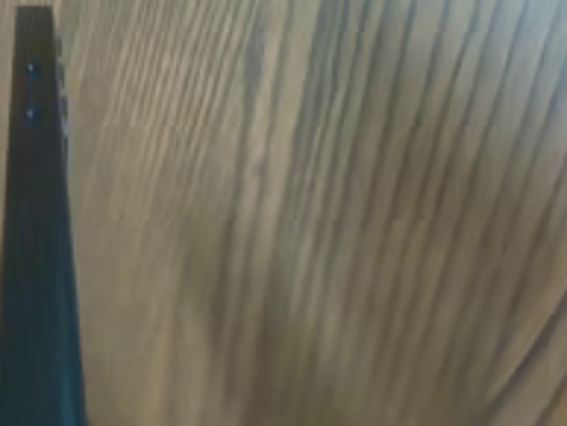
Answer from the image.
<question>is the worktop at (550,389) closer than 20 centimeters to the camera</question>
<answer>No.</answer>
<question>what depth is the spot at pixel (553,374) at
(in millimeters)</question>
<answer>303 millimeters.</answer>
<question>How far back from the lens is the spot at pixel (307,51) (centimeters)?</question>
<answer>33.1 centimeters.</answer>
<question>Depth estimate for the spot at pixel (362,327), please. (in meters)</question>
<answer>0.334 meters.</answer>
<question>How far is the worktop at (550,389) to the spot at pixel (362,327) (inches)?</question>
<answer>2.4 inches.</answer>
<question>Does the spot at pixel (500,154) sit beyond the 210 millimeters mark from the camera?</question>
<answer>Yes.</answer>
